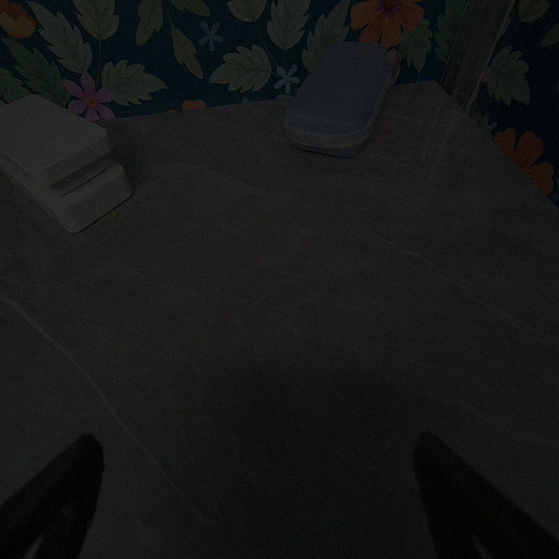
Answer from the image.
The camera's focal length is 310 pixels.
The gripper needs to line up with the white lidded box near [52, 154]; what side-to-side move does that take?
It's 140 mm to the left.

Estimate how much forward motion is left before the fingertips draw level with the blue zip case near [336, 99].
256 mm in the pointing direction.

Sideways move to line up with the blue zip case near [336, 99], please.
From here, 83 mm to the right.

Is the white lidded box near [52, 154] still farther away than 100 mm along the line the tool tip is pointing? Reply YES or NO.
YES

